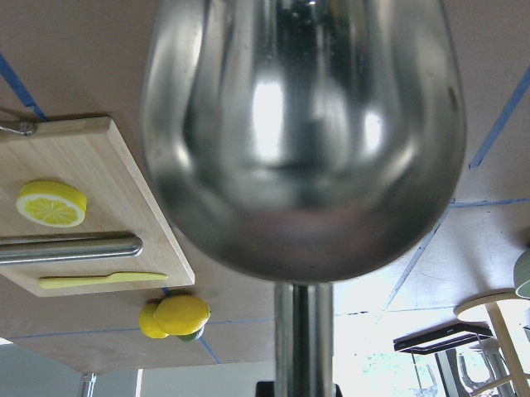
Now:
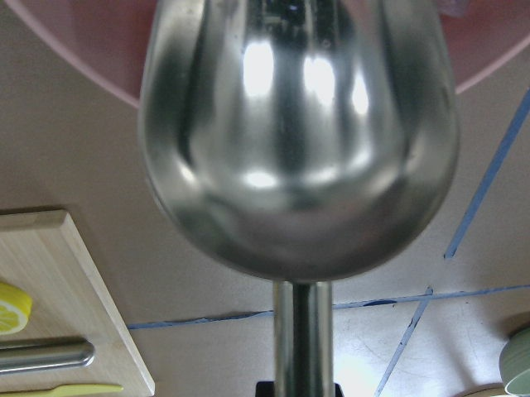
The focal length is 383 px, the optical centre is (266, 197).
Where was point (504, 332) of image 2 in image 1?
[523, 241]
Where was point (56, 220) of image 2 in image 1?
[102, 126]
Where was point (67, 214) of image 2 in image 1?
[111, 121]
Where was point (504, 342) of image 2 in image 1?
[522, 251]
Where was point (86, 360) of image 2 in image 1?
[135, 251]
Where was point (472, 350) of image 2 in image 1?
[489, 257]
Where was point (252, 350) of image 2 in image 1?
hidden
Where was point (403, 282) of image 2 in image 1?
hidden
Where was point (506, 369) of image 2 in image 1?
[519, 275]
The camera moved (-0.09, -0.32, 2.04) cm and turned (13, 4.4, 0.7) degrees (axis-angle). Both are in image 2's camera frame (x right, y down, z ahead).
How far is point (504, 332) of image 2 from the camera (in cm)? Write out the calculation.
In image 1: (523, 241)
Lens distortion: small
With the camera's turn undone = (523, 241) rotated by (-13, -4.4, -0.7) degrees = (495, 326)
Parallax in x = 495 − 504 = -9 px, too small to triangulate
Estimated depth ≈ 53.4 cm
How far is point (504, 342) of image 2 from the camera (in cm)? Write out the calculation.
In image 1: (522, 251)
Lens distortion: small
With the camera's turn undone = (522, 251) rotated by (-13, -4.4, -0.7) degrees = (496, 336)
Parallax in x = 496 − 504 = -8 px, too small to triangulate
Estimated depth ≈ 55.6 cm
